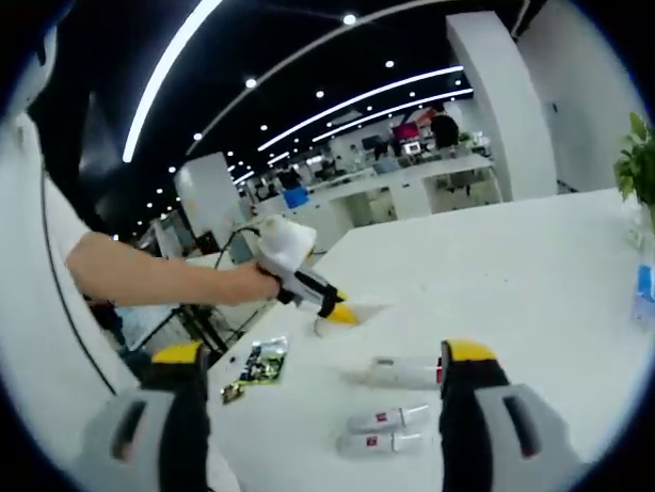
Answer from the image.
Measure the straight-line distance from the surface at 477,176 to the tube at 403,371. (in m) 3.19
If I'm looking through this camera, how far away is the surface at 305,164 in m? 5.45
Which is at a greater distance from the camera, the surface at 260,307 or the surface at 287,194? surface at 287,194
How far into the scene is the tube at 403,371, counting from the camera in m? 0.30
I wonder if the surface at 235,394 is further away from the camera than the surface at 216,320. No
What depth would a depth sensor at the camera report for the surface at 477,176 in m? 2.51
